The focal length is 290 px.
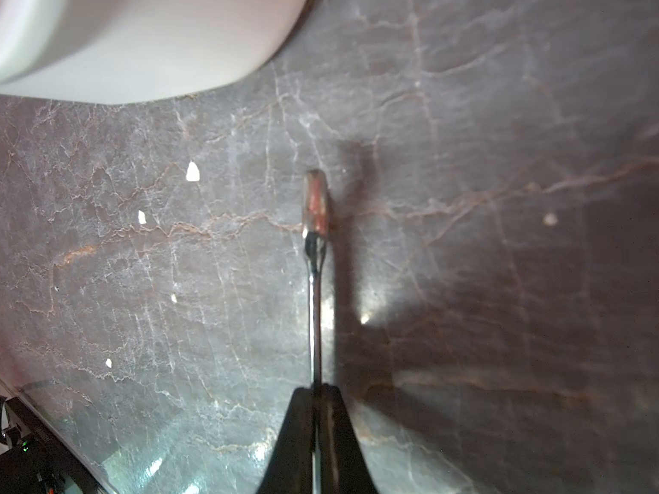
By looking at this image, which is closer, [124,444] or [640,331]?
[640,331]

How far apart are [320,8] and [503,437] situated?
0.417 feet

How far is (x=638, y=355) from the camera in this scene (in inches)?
2.66

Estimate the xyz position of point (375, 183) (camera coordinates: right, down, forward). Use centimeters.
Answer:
(1.4, -1.8, 8.8)

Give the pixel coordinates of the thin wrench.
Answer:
(315,255)

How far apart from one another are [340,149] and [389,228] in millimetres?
28

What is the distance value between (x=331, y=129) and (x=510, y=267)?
2.45 inches

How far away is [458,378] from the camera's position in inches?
3.42

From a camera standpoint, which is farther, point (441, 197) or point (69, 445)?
point (69, 445)

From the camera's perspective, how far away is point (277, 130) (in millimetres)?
100

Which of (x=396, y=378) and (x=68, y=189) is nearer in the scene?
(x=396, y=378)

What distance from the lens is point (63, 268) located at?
205mm

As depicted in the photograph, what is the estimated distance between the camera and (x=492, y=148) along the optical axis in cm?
7.3

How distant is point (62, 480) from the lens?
25.4cm

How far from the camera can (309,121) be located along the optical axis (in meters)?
0.094

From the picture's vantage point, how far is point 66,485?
24.9cm

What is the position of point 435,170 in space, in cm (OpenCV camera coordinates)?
(2.9, -2.0, 8.0)

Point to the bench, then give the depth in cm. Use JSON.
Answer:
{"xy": [531, 300], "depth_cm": 7.5}

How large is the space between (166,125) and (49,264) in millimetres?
185
